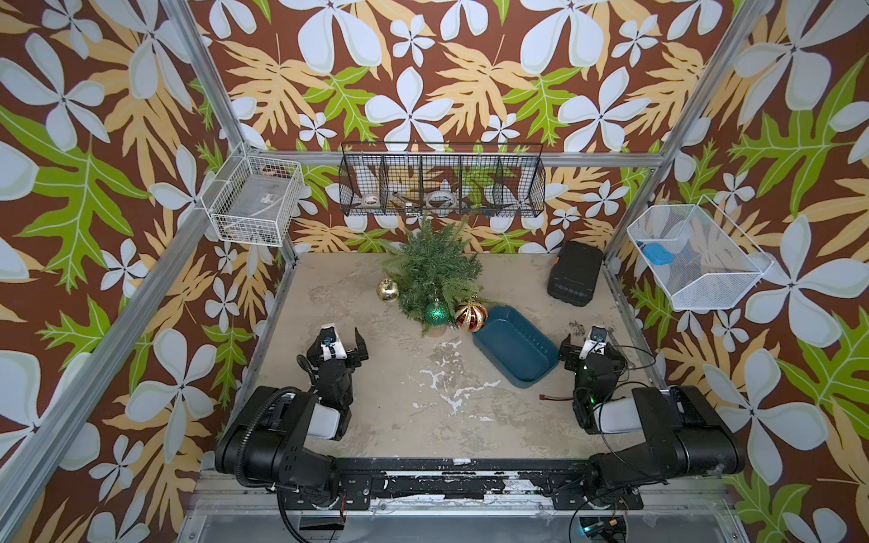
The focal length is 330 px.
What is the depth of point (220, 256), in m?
0.864
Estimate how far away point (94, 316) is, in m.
0.529
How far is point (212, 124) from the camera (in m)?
0.832
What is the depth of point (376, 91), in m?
0.828
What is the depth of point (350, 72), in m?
0.794
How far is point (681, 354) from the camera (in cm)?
90.7
